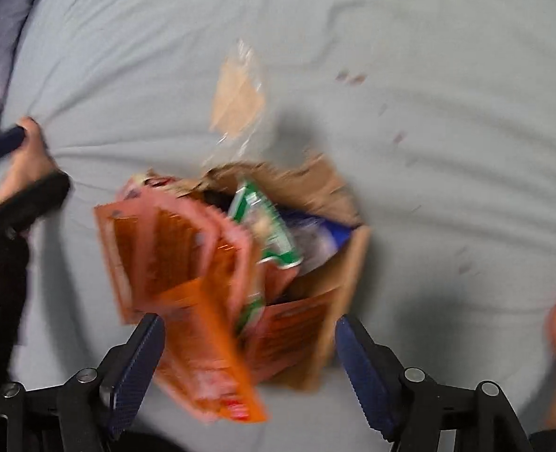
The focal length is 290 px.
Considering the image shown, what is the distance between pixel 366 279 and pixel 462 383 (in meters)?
0.158

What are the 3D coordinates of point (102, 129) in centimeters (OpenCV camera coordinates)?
(-24.3, -13.8, 34.3)

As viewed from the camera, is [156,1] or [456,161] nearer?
[456,161]

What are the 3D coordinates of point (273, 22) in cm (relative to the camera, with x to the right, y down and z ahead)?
(0.0, -24.5, 29.2)

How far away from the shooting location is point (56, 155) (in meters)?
0.369

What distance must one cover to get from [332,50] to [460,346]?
0.328 m

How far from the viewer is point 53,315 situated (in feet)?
1.161

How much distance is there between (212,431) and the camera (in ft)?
0.917

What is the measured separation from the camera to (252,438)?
268mm

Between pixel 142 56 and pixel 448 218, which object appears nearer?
pixel 448 218

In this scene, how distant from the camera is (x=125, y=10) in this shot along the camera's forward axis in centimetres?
35.8

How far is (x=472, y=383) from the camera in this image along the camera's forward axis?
22.0cm

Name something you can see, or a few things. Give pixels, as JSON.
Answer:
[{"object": "orange sausage packet", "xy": [211, 346]}, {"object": "cardboard box", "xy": [349, 261]}]

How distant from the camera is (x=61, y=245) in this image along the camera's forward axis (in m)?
0.353

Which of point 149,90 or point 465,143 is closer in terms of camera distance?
point 465,143

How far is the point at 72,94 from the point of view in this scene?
370 mm

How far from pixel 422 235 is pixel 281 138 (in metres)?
0.163

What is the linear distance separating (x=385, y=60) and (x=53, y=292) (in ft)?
1.812
